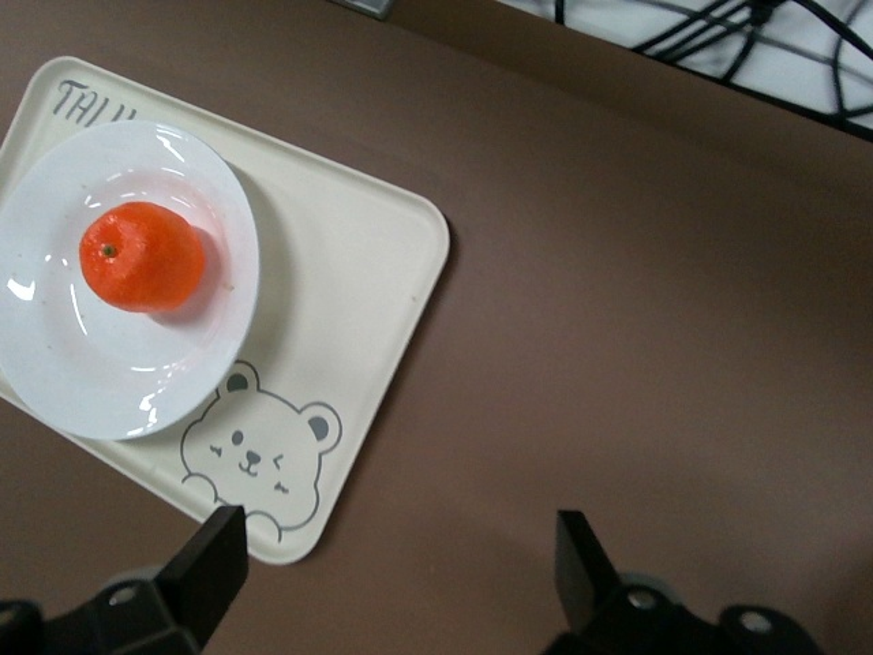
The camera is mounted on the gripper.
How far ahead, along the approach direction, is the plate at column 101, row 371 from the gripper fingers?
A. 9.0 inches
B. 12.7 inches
A. 9.0 inches
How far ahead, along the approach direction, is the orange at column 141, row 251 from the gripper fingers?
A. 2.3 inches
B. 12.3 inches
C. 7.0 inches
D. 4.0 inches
C. 7.0 inches
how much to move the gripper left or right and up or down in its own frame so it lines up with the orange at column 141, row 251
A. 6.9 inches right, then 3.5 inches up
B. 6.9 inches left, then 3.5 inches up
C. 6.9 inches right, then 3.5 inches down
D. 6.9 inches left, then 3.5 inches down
B. 6.9 inches left, then 3.5 inches up
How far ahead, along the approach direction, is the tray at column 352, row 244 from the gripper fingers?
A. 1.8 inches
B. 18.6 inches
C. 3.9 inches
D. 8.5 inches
D. 8.5 inches
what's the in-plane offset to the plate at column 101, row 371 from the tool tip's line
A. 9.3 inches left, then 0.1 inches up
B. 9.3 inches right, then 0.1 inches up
A. 9.3 inches left, then 0.1 inches up
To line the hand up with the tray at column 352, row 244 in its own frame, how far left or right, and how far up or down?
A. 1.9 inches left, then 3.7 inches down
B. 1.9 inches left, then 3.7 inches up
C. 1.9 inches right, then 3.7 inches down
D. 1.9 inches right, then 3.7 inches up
B. 1.9 inches left, then 3.7 inches up
